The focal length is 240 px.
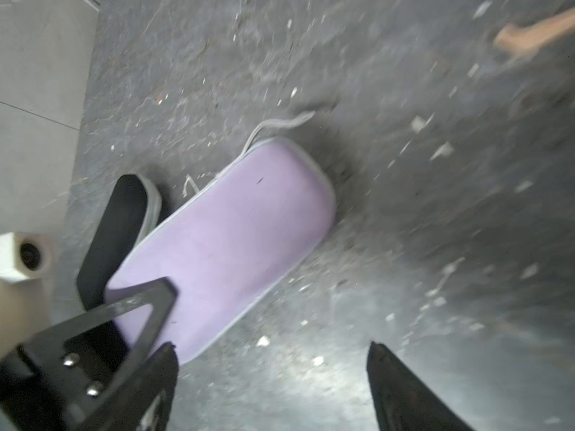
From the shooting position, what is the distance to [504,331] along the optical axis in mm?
147

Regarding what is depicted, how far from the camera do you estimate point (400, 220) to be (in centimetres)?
17.8

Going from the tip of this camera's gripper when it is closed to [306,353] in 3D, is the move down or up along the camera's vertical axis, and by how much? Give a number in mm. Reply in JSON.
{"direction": "down", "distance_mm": 54}

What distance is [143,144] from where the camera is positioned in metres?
0.34

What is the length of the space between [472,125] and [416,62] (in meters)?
0.06

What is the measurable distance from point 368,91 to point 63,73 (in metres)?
0.64

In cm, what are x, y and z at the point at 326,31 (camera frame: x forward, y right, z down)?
(22.1, 3.4, -15.6)

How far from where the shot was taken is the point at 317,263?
0.20 m

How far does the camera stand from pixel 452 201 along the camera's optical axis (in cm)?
16.5

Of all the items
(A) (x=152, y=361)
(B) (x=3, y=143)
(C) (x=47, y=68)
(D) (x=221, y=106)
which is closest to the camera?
(A) (x=152, y=361)

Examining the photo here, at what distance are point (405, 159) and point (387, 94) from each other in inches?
2.02

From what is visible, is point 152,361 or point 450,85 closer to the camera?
point 152,361

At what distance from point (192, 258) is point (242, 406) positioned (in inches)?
5.77

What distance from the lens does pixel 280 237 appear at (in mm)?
169

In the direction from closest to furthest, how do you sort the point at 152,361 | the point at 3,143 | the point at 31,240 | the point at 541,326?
1. the point at 152,361
2. the point at 541,326
3. the point at 31,240
4. the point at 3,143

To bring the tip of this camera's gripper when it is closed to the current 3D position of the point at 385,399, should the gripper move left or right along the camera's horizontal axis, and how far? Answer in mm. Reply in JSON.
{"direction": "right", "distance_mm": 37}

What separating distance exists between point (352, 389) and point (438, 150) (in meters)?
0.17

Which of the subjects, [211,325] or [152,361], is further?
[211,325]

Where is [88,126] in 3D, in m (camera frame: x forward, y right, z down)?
(0.430, -0.371, -0.154)

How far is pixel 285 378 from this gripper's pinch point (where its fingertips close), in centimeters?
13.2

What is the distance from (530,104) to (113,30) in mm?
592

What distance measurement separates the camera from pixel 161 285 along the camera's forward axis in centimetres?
16.3

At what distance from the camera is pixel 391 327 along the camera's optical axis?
0.17 metres

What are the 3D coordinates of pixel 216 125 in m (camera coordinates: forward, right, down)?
(0.272, -0.082, -0.096)

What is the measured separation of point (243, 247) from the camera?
0.17m

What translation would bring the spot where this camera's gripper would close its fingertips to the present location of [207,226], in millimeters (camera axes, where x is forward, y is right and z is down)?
(72, -53, -44)

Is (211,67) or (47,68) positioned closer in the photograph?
(211,67)
